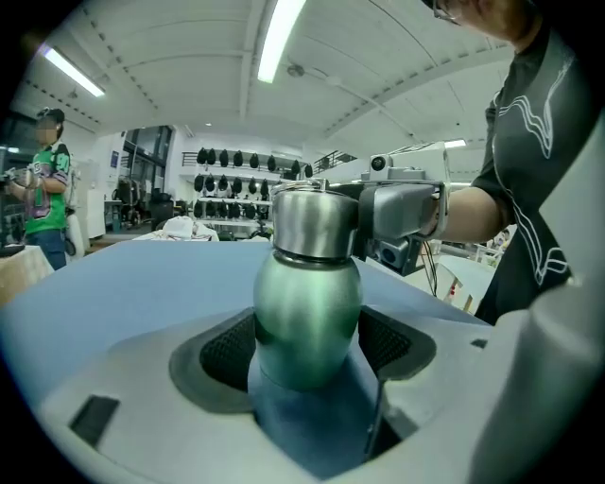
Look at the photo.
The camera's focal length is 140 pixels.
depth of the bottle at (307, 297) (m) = 0.07
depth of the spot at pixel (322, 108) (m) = 2.08
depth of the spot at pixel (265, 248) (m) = 0.44
